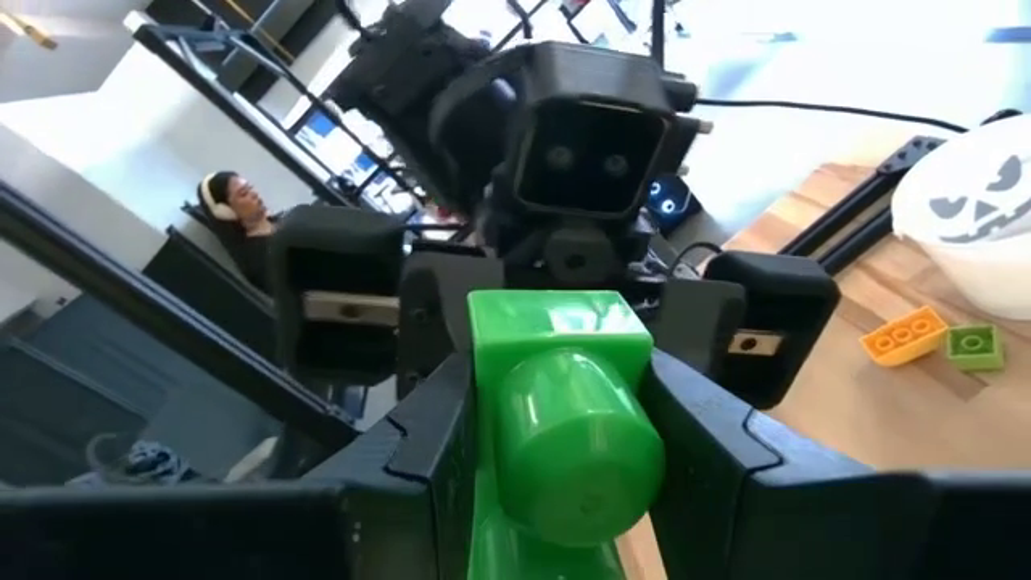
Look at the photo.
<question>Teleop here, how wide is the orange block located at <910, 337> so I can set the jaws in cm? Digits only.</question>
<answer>3.8</answer>
